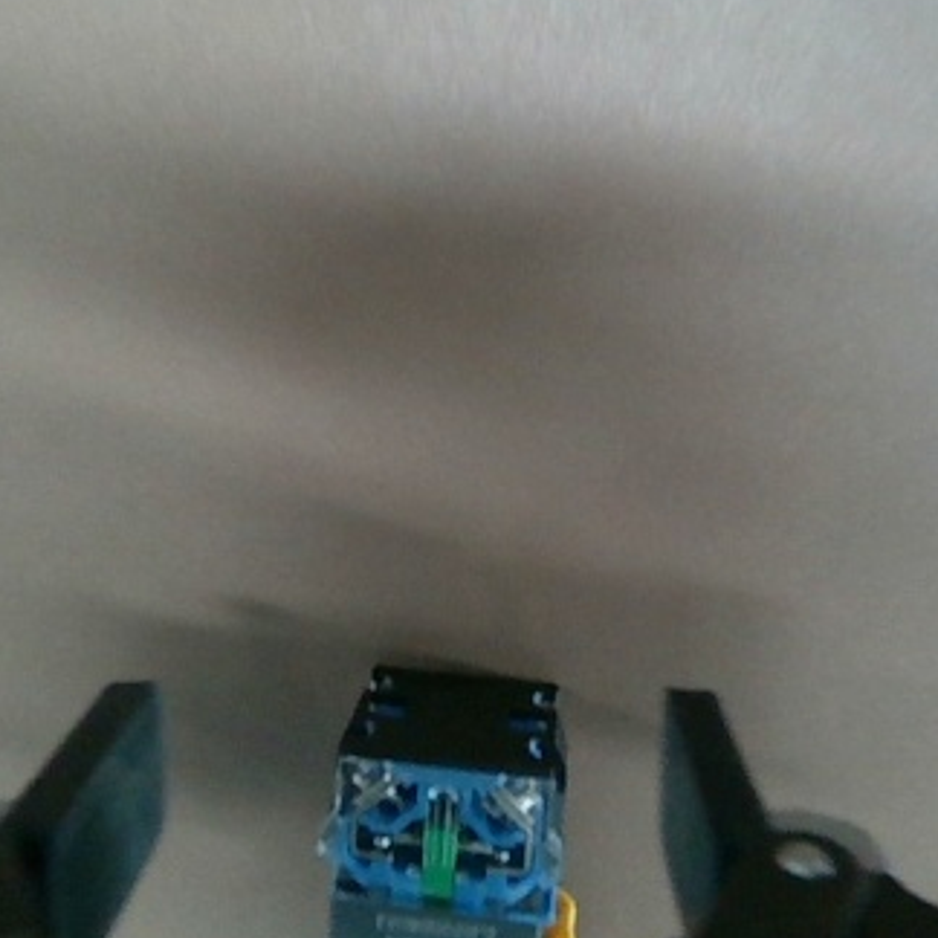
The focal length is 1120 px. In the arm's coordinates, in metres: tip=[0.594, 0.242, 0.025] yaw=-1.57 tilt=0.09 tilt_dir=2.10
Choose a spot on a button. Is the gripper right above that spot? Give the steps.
Button: pixel (444, 858)
Going straight down, the gripper lands at: (439, 659)
Error right in the picture ≈ 0.003 m
Error up in the picture ≈ -0.021 m
Picture right, in the arm's axes = (cos(yaw), sin(yaw)) = (cos(-1.57), sin(-1.57)) = (0.001, -1.000)
Picture up, in the arm's axes = (-sin(yaw), cos(yaw)) = (1.000, 0.001)
Move = error right × picture right + error up × picture up = 0.003 × (0.001, -1.000) + (-0.021) × (1.000, 0.001) = (-0.021, -0.003) m
New position = tip + move = (0.594, 0.242) + (-0.021, -0.003) = (0.573, 0.239) m
Length of the move = √((-0.021)² + (-0.003)²) = 0.021 m
Lined up (within 0.02 m)? 0.021 ≥ 0.02, so no
